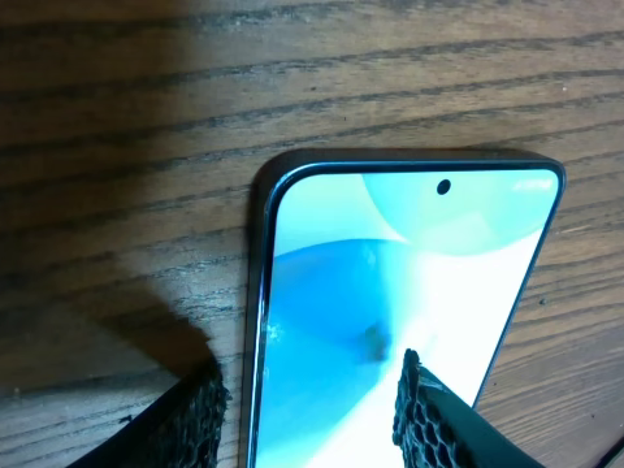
**Which of the spot at pixel (564,360) and the spot at pixel (607,68) is at the front, depth-wise?**
The nearer one is the spot at pixel (607,68).

**distance from camera to the screen at (326,299)?**
Maybe 8.8 centimetres.

**How far away does the spot at pixel (130,85) sit from the point where this was shot?**
Its depth is about 6.3 centimetres.

**The spot at pixel (619,281) — depth?**
It's roughly 15.6 centimetres from the lens.

**please estimate depth for the spot at pixel (481,138)**
I'd estimate 9.6 centimetres.

